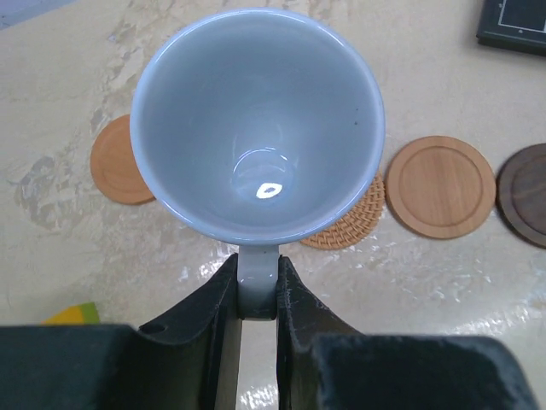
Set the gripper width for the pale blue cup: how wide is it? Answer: 8.1 cm
